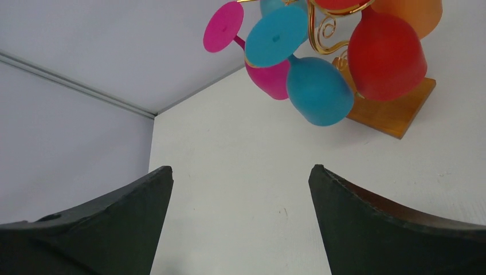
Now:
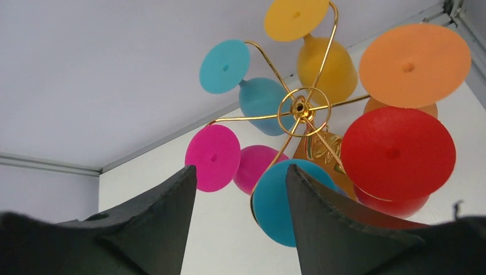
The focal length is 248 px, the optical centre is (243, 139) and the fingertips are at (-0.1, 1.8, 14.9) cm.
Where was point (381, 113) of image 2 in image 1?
out of view
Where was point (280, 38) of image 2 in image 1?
out of view
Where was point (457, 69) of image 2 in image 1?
out of view
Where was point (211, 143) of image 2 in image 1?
[223, 18]
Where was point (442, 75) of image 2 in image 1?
out of view
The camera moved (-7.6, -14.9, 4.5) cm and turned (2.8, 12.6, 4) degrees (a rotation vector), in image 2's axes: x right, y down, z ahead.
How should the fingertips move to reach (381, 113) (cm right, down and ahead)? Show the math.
Same point in image 1: out of view, so can't triangulate
Estimated depth ≈ 20.2 cm
Right of the camera ≈ 11.4 cm
Down from the camera ≈ -2.2 cm
Offset = (right, down, depth) - fingertips = (11.4, -2.2, 20.2) - (-0.1, 1.8, 14.9) = (11.5, -4.0, 5.3) cm
Would closing now pinch that exact spot? no
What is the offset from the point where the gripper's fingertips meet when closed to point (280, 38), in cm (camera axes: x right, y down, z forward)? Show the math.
Same point in image 1: out of view, so can't triangulate
Estimated depth ≈ 28.2 cm
Right of the camera = (x - centre x) · depth / focal length = (280 - 243) · 28.2 / 248 = 4.2 cm
Down from the camera = (y - centre y) · depth / focal length = (38 - 139) · 28.2 / 248 = -11.5 cm
Offset = (right, down, depth) - fingertips = (4.2, -11.5, 28.2) - (-0.1, 1.8, 14.9) = (4.3, -13.3, 13.3) cm
Would closing now pinch that exact spot? no
